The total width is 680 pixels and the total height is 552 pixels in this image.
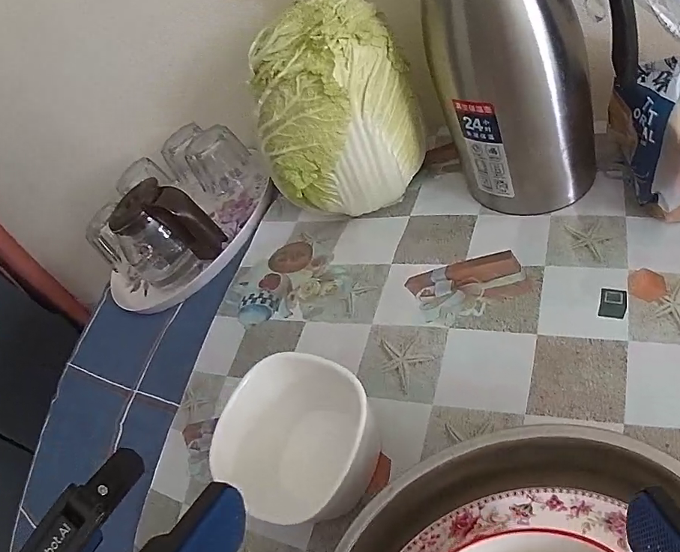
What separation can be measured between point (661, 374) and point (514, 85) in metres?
0.229

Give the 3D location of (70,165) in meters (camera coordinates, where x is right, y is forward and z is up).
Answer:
(-0.564, 0.818, 0.244)

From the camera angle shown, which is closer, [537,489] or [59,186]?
[537,489]

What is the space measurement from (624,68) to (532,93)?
7.2 cm

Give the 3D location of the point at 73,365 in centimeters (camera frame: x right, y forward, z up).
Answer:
(-38.8, 57.2, -10.7)

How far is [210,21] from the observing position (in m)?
0.487

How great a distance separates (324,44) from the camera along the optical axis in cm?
31.3

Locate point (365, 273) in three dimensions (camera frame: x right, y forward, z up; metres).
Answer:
(0.023, 0.415, 0.002)

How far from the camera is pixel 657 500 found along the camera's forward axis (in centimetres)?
7.5

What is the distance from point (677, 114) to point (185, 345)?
0.490m

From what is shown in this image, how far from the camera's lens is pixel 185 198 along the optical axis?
47.1cm

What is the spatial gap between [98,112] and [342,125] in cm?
54.4

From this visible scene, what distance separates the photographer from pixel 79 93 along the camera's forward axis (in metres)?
0.641

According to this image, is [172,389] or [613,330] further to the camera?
[172,389]

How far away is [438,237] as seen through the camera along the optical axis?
406mm

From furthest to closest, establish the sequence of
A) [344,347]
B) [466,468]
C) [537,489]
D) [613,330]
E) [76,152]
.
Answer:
[76,152], [344,347], [613,330], [466,468], [537,489]

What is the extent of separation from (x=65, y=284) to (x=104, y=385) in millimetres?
1131

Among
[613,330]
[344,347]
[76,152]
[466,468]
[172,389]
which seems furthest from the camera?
[76,152]

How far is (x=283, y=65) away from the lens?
0.335m

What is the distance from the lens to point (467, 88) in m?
0.316

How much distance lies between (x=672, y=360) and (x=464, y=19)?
0.278m

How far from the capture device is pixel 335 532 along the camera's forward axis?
0.925ft

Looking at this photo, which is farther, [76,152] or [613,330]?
[76,152]
